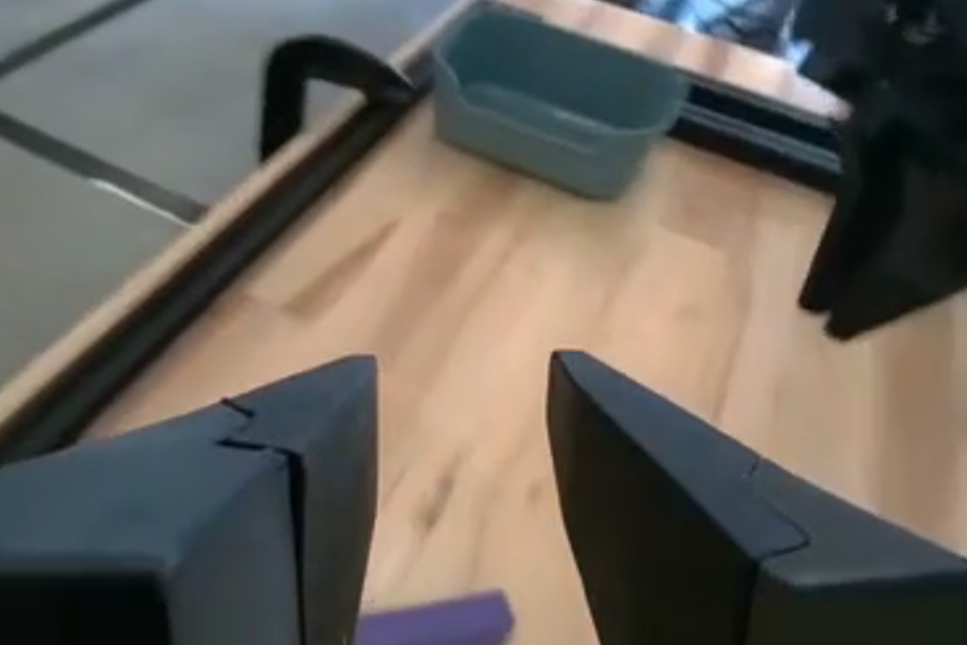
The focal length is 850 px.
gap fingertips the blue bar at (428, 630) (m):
0.220
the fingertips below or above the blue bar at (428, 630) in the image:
above
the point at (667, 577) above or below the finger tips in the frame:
below
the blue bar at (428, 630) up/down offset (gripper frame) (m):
0.172 down
